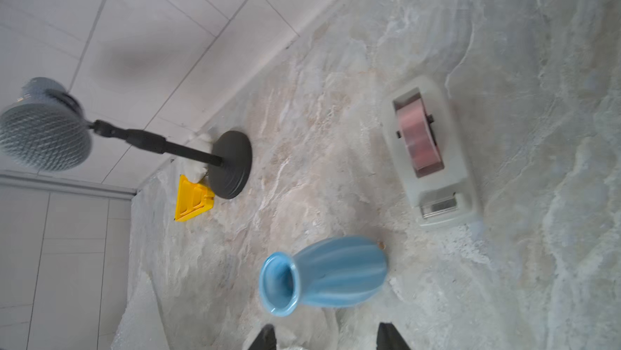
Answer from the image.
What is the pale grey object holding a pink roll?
A tape dispenser
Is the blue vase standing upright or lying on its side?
Lying on its side
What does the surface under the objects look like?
Grey marble-patterned stone
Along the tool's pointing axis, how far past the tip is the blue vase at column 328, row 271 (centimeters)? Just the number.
7.1
